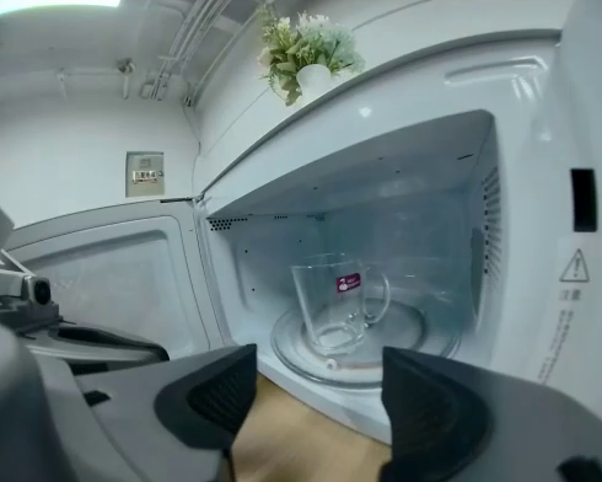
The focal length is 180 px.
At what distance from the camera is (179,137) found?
2.19 metres

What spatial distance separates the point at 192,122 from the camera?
2293 millimetres

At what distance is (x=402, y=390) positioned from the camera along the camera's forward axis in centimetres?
6.2

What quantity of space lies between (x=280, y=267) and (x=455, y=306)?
0.984 feet

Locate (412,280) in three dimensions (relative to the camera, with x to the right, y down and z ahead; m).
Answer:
(0.200, 0.070, 0.294)

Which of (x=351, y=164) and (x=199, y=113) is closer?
(x=351, y=164)

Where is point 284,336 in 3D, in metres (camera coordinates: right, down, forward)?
(-0.025, 0.131, 0.237)

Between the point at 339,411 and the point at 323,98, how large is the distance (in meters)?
0.23

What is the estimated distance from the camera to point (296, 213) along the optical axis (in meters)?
0.36

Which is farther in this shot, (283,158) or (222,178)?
(222,178)

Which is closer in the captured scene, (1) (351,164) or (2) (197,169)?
(1) (351,164)

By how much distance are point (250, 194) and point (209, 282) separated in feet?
0.49

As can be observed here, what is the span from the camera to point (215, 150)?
2008 millimetres

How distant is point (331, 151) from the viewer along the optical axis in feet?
0.31

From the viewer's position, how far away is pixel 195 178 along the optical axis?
2355 millimetres

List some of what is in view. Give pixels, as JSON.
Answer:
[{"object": "clear glass cup", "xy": [337, 301]}, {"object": "glass turntable", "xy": [420, 341]}]

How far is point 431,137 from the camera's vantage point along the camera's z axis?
2.71 inches

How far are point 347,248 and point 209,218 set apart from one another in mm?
274
